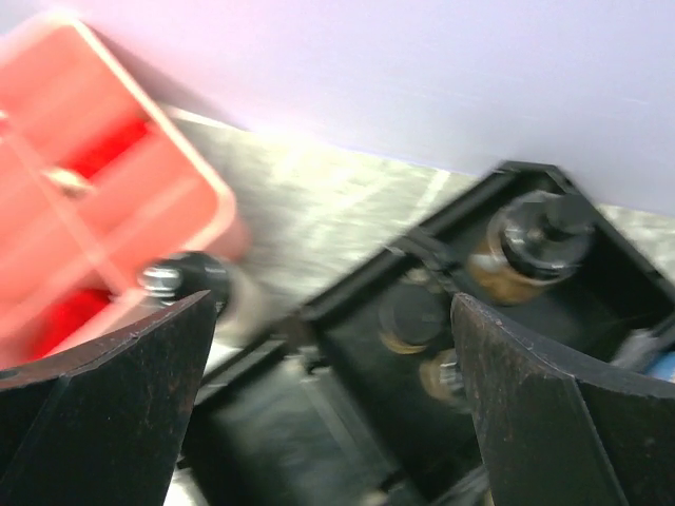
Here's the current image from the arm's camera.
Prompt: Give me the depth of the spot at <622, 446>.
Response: Approximately 5.6 cm.

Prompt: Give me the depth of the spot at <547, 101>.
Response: Approximately 30.1 cm.

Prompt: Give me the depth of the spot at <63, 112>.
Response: Approximately 42.1 cm.

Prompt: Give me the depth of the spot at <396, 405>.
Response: Approximately 35.2 cm.

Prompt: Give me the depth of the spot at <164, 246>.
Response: Approximately 40.0 cm.

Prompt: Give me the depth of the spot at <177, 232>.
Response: Approximately 39.9 cm.

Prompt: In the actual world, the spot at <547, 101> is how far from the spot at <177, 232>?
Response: Approximately 33.8 cm.

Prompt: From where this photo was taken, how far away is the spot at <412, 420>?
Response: Approximately 34.7 cm.

